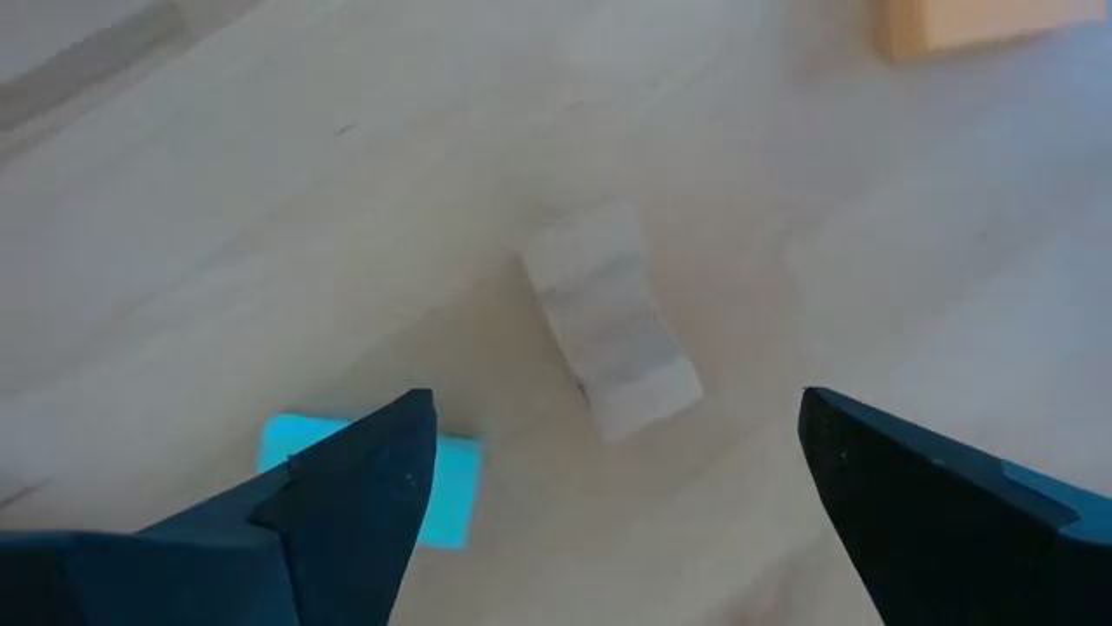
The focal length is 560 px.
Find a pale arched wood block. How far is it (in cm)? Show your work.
Pixel: (612, 339)
Endpoints: (569, 215), (656, 422)
Apparent size = √((656 − 569)² + (422 − 215)²) = 225 px
True size ≈ 7.2 cm
Distance = focal length × true size ÷ apparent size = 560 × 7.2 ÷ 225 = 17.9 cm
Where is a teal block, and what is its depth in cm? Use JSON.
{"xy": [452, 494], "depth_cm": 16.6}
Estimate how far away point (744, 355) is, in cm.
18.5
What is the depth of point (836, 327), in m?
0.189
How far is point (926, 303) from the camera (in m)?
0.192
